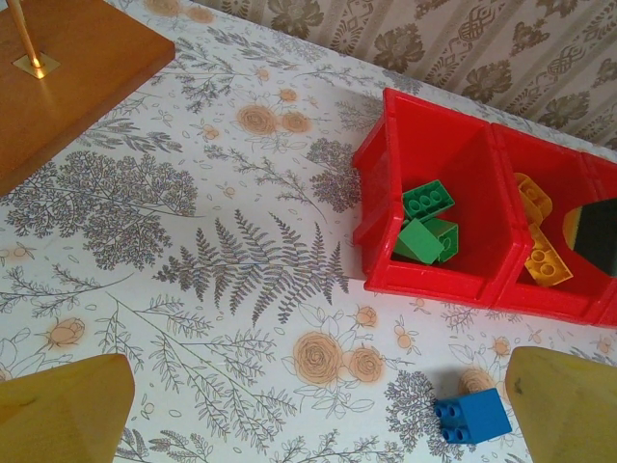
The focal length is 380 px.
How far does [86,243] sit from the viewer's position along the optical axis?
275 mm

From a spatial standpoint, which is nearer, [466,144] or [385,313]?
[385,313]

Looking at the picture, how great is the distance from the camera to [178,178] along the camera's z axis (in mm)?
324

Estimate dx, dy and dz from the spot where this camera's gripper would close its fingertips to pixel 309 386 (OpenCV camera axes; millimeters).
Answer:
(-3, 81, 186)

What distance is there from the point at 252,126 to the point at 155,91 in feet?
0.319

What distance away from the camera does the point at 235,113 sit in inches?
14.92

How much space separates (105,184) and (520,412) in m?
0.314

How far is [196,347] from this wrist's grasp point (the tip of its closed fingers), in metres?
0.198

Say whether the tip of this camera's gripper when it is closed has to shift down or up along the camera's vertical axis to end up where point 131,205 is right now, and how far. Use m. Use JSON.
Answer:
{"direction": "up", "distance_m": 0.055}

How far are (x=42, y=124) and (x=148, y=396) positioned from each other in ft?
0.729

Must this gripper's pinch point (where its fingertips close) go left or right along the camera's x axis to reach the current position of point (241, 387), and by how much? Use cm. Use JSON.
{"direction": "left", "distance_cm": 5.2}

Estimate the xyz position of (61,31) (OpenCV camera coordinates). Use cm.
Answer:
(-22.5, -18.0, 33.4)

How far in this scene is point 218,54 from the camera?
41.0 centimetres

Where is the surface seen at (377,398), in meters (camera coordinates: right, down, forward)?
(0.051, 0.130, 0.292)

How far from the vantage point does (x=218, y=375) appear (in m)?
0.263

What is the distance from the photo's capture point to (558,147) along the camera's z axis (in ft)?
1.305

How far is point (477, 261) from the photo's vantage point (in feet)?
1.121

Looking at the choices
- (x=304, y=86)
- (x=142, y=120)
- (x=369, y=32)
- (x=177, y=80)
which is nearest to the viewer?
(x=142, y=120)

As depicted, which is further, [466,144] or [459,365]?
[466,144]

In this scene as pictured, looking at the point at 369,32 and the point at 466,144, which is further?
the point at 369,32

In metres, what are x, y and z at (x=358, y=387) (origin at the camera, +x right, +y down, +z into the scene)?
(0.036, 0.121, 0.291)

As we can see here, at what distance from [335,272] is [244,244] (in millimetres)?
82

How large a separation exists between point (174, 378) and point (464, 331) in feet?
0.829

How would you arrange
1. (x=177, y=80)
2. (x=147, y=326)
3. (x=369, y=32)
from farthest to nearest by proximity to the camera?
(x=369, y=32) → (x=177, y=80) → (x=147, y=326)

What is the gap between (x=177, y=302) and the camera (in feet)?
0.910

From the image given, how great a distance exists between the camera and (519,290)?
1.080ft

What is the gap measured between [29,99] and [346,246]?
0.942 feet
